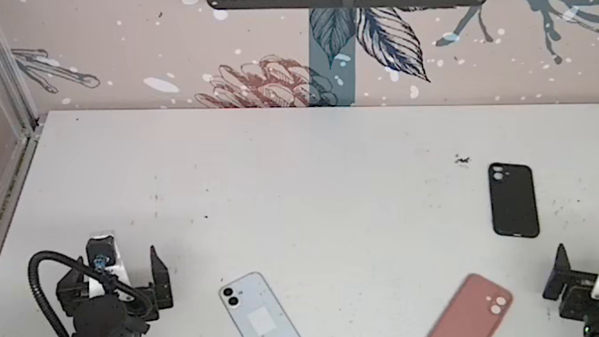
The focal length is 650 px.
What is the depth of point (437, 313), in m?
0.97
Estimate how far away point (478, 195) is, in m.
1.11
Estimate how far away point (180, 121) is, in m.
1.25
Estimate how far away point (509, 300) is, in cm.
98.5
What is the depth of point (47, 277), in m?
0.85
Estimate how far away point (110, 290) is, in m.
0.78
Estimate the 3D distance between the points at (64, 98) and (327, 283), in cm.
63.5
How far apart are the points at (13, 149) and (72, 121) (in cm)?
12.8
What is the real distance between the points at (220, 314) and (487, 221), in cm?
45.8
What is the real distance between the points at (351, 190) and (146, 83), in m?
0.44
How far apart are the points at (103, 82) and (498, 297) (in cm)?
79.8
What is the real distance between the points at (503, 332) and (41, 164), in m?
0.84
